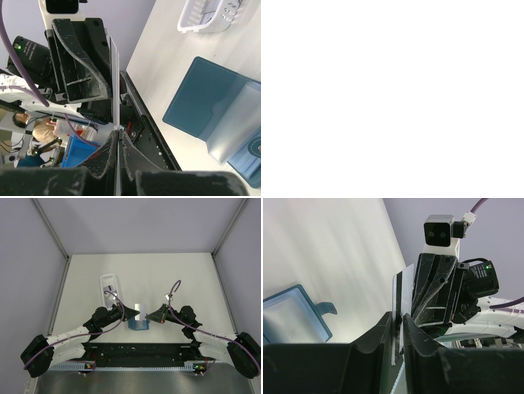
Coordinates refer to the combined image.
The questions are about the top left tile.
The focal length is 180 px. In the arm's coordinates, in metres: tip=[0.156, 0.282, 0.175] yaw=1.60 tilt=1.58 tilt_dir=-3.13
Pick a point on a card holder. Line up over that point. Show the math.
Card holder: at (209, 106)
Spot straight below the gripper: (237, 166)
Offset right in the picture: about 0.008 m (as if seen from straight overhead; perspective puts the point's pixel left of the landing spot)
Offset up in the picture: about 0.079 m
Picture right, in the arm's axes = (cos(yaw), sin(yaw)) = (cos(1.60), sin(1.60)) = (-0.029, 1.000)
Picture up, in the arm's axes = (-sin(yaw), cos(yaw)) = (-1.000, -0.029)
Move = offset right * picture right + offset up * picture up = 0.008 * (-0.029, 1.000) + 0.079 * (-1.000, -0.029) = (-0.079, 0.006) m
New position = tip + move = (0.156, 0.282) + (-0.079, 0.006) = (0.077, 0.288) m
Distance to move = sqrt((-0.079)^2 + 0.006^2) = 0.079 m
Lined up to begin with (within 0.02 m)? 0.079 >= 0.02, so no
